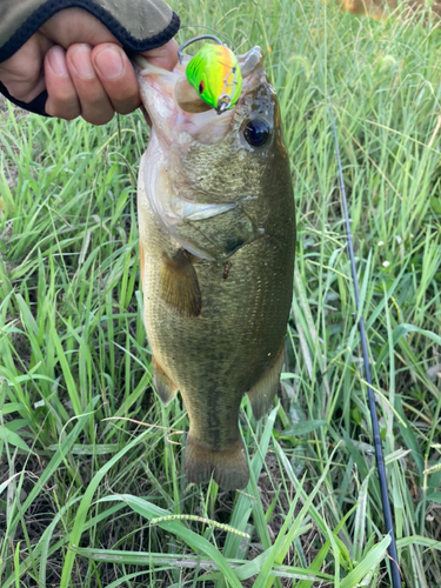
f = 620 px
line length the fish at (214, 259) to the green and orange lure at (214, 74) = 141 mm
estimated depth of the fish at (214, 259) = 476 mm
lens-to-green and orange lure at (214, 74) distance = 387 mm
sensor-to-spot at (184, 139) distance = 464 mm
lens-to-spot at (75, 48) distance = 466 mm
